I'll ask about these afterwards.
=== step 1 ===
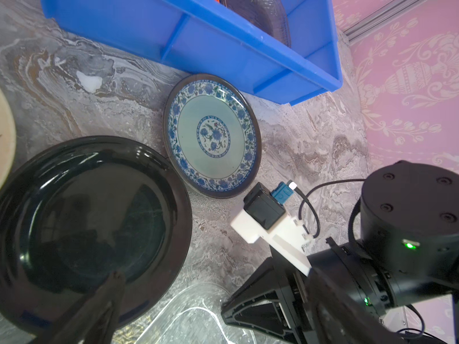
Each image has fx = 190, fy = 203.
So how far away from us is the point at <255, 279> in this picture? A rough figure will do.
Around 8 in.
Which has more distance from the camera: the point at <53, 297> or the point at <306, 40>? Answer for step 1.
The point at <306, 40>.
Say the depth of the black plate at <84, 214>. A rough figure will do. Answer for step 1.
Around 6 in.
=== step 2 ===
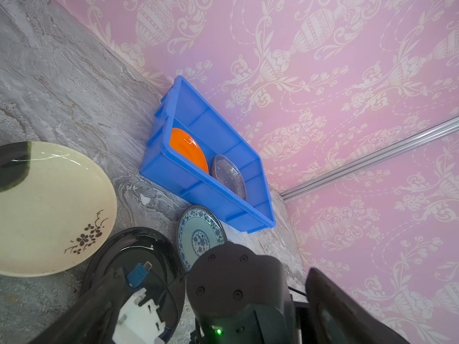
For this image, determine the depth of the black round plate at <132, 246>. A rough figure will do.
Around 11 in.
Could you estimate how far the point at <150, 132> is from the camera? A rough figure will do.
Around 17 in.
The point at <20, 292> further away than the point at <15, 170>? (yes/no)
No.
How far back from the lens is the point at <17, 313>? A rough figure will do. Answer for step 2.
Around 7 in.
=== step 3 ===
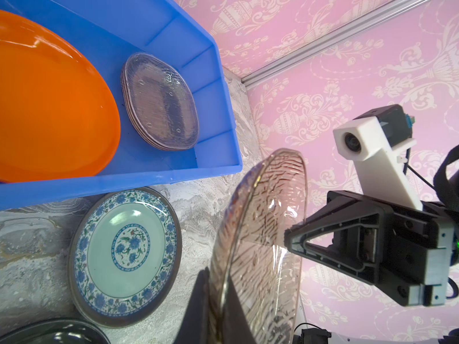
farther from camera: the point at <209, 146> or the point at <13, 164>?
The point at <209, 146>.
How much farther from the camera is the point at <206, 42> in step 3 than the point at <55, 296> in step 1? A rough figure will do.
9 in.
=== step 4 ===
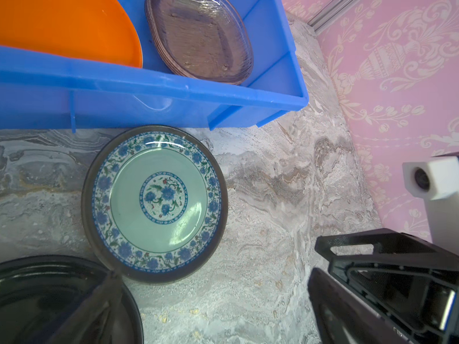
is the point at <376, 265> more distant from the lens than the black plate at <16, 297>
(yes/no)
Yes.
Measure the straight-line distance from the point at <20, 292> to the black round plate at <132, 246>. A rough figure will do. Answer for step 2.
Around 5 in.
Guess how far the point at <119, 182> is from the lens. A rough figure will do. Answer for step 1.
Around 7 in.
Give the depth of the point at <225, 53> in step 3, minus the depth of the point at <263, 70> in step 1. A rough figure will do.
14 in.
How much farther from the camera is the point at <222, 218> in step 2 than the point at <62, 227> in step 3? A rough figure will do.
12 in.
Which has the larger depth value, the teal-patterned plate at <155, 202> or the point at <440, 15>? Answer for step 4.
The point at <440, 15>.
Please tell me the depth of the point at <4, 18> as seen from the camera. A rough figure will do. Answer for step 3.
Around 6 in.
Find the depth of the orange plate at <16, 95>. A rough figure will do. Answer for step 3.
Around 6 in.
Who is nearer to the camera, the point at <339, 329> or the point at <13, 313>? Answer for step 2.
The point at <339, 329>.
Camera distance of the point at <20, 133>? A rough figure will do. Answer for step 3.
Around 6 in.
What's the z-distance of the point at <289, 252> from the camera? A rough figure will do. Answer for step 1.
Around 7 in.
